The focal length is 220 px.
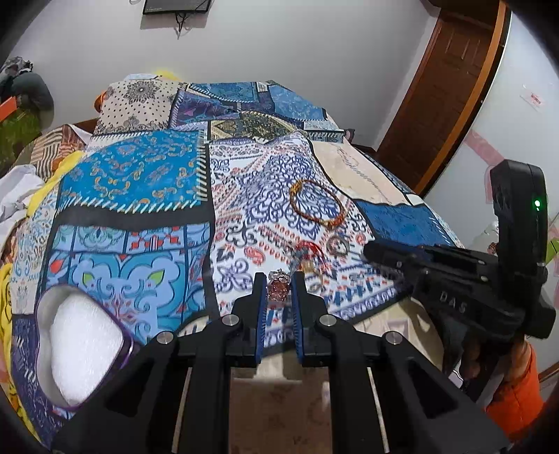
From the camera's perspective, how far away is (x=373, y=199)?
28.7 centimetres

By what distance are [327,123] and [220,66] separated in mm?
969

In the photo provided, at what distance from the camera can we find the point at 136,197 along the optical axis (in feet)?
0.708

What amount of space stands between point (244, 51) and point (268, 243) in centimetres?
146.3

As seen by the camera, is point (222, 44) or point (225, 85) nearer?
point (225, 85)

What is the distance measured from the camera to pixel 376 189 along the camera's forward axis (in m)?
0.323

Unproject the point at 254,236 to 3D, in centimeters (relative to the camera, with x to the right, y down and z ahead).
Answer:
(-2.1, 0.9, 17.4)

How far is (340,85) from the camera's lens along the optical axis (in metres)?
1.468

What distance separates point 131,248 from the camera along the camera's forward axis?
0.175 meters

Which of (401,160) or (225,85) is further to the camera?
(401,160)

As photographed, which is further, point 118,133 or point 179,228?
point 118,133

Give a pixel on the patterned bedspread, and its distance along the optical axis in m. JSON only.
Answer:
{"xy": [140, 175], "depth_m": 0.236}

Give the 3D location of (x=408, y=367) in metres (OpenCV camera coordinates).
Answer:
(0.043, 0.047, 0.050)

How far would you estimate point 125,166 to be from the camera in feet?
0.771

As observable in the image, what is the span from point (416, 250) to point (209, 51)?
149.8 centimetres

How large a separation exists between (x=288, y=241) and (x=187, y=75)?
1.443m

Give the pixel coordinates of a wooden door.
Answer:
[444, 94]

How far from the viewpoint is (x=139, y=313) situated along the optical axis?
13.5 centimetres

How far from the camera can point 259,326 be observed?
78mm

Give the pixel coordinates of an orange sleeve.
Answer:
(517,384)
